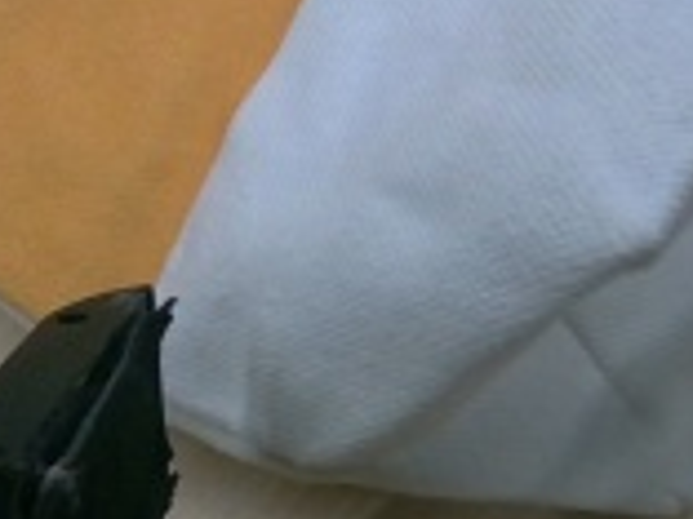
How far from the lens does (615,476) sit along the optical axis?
0.135m

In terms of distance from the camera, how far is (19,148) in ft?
0.579

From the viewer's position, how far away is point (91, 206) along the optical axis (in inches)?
6.60

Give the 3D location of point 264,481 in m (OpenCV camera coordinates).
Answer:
(-0.012, 0.034, 0.147)

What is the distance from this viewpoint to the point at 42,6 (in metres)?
0.190

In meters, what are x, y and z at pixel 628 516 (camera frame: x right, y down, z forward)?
(0.040, 0.036, 0.134)

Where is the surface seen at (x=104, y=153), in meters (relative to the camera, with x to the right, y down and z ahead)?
(-0.042, -0.019, 0.171)

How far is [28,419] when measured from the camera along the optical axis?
0.073m

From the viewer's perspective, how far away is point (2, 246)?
0.559 feet

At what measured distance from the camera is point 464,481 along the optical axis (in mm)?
134

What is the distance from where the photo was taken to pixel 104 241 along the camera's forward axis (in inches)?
6.48

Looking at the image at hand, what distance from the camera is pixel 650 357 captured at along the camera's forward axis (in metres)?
0.134
